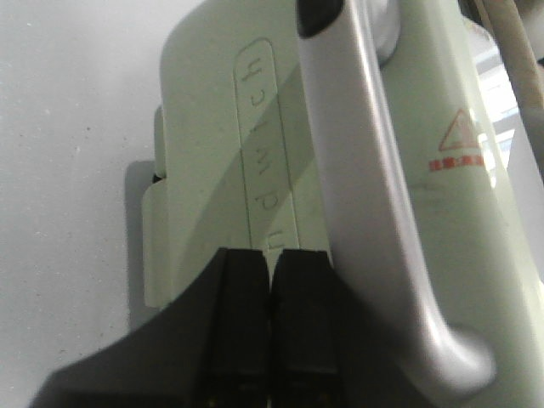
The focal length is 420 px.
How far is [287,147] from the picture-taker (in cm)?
15.9

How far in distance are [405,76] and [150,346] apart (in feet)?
0.34

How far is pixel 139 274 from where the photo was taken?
0.31 meters

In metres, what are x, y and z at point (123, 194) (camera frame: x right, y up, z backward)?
(-0.114, -0.007, -0.320)

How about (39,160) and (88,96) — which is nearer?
(39,160)

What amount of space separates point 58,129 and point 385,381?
0.988 feet

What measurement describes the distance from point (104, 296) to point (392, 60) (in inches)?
9.81

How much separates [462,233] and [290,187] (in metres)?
0.06

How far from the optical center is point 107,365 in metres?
0.07

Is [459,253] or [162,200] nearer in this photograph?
[459,253]

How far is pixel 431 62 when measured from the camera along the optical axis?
125mm

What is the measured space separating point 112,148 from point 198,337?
11.04 inches

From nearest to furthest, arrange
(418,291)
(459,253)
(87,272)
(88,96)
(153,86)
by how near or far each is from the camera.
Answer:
(418,291) < (459,253) < (87,272) < (88,96) < (153,86)

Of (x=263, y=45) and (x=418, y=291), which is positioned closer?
(x=418, y=291)

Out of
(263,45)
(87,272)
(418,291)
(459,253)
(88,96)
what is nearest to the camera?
(418,291)

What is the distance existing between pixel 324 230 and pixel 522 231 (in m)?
0.06

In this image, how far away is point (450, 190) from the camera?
0.385 ft

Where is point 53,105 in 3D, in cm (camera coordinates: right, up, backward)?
(-16.0, 5.8, -30.7)

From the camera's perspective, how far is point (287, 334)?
7.8 cm

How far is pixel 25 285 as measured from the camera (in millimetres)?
263

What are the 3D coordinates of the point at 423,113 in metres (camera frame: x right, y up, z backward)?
(0.045, 0.021, -0.125)

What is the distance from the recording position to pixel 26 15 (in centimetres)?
31.4

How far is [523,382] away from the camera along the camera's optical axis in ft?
0.33
